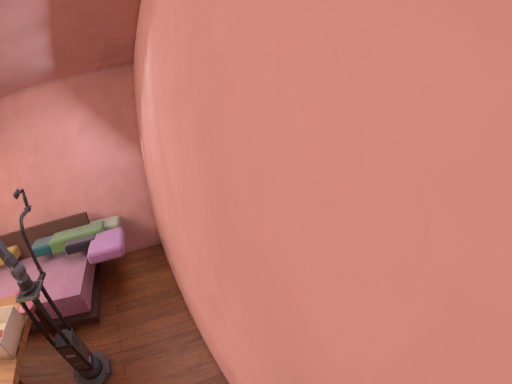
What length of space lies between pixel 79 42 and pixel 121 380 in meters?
2.829

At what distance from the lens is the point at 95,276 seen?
2.064 m

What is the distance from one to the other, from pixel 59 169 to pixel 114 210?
977 mm

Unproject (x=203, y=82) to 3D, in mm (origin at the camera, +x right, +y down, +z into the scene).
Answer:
(-61, -126, 231)

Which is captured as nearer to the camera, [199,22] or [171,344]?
[199,22]

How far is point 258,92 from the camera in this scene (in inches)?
5.74

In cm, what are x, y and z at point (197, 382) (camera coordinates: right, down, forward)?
(-41.7, 136.0, 113.9)

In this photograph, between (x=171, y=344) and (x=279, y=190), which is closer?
(x=279, y=190)

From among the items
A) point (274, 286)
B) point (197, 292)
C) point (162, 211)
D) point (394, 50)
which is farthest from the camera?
point (162, 211)

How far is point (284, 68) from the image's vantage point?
4.61 inches

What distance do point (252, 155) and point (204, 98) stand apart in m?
0.117

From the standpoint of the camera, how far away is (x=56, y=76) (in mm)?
1689

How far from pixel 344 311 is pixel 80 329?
2563 millimetres

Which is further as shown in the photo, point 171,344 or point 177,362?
point 171,344

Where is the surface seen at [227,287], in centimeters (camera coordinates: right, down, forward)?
(-4.6, 15.6, 33.8)

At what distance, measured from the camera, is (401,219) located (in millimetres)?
79

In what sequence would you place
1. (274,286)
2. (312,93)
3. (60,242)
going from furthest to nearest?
(60,242) > (274,286) > (312,93)

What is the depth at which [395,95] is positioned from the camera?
0.068 metres

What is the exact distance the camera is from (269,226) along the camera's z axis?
17.5cm

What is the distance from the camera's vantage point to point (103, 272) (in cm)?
234.2

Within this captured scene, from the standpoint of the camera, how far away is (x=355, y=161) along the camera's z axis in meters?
0.094

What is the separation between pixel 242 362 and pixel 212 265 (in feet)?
0.987

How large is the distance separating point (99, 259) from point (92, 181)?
1.175m
